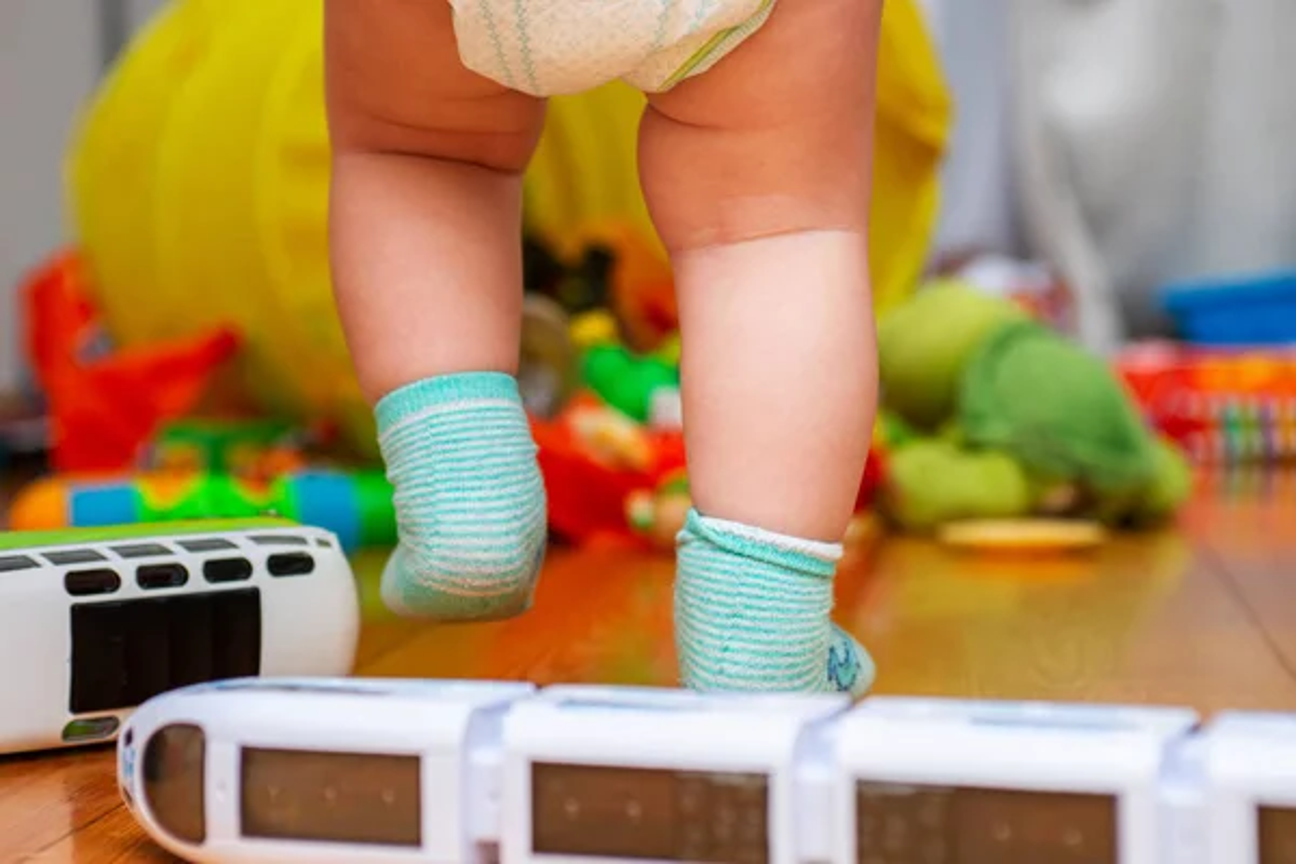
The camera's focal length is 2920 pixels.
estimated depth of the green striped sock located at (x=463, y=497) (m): 1.13
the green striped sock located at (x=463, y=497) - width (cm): 6
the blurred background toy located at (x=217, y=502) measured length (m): 0.21
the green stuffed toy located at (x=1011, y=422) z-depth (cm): 183
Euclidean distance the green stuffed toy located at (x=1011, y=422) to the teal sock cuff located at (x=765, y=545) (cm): 77
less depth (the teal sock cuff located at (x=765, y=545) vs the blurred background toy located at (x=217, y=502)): teal sock cuff
